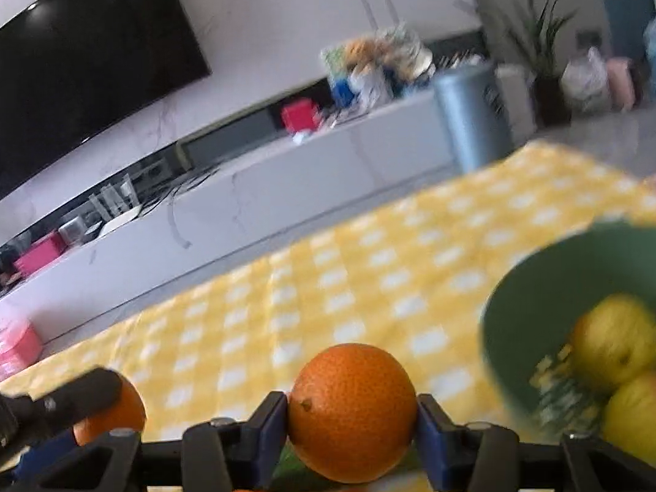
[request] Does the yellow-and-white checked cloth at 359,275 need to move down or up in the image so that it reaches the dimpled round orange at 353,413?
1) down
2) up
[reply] 1
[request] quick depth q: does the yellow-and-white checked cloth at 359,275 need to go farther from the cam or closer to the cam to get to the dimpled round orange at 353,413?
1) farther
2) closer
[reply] 2
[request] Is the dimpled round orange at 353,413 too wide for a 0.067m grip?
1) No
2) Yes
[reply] 1
